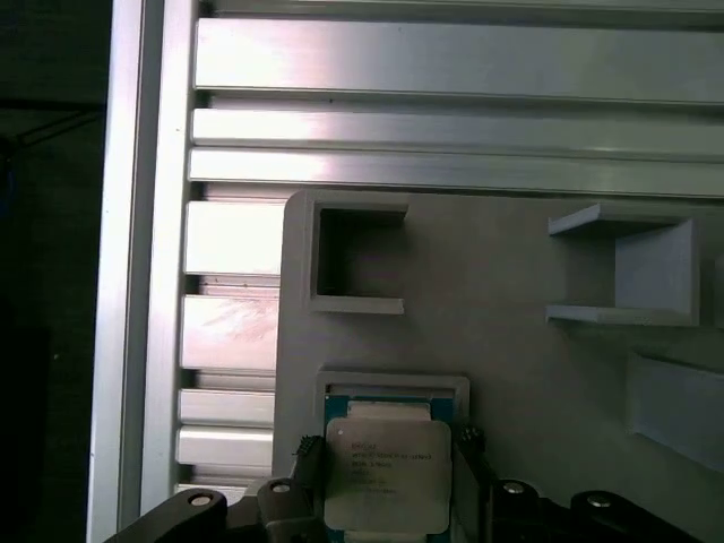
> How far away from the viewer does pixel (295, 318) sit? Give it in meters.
0.182
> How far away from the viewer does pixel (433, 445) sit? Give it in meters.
0.150
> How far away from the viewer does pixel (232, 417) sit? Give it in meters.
0.189
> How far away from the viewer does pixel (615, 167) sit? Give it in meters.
0.188
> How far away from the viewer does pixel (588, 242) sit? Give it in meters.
0.180
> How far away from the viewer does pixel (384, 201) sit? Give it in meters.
0.146
